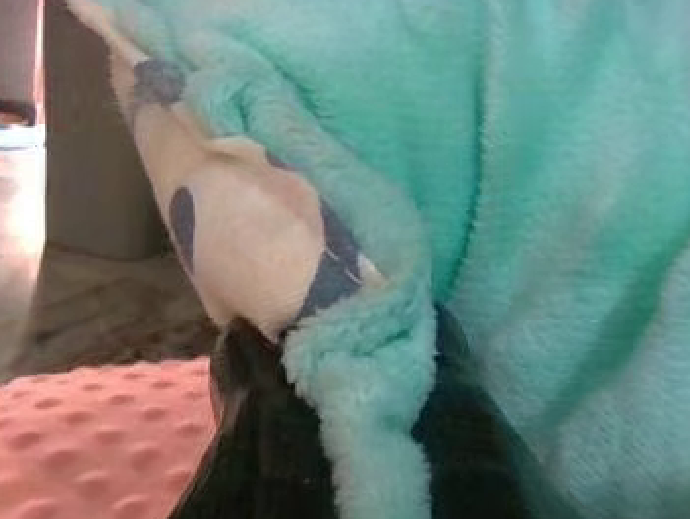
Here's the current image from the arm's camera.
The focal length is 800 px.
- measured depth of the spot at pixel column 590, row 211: 10.3 cm.
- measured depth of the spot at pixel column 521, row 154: 10.6 cm.
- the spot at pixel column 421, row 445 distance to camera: 6.5 cm.
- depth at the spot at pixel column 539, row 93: 10.8 cm.
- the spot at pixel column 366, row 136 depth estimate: 9.9 cm.
